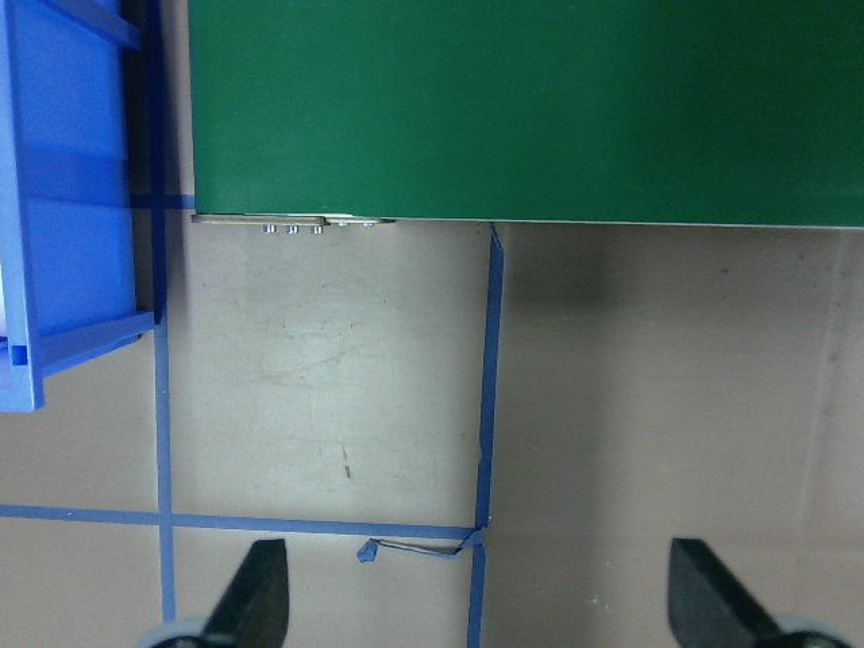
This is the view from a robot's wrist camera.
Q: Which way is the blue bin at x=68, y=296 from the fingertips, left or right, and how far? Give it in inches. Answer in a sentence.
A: Measured left/right from the fingertips, the blue bin at x=68, y=296 sits 8.9in to the left.
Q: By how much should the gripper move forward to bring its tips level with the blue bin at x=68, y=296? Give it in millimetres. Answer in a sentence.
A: Along the gripper's pointing direction, the blue bin at x=68, y=296 lies ahead of the fingertips by 207mm.
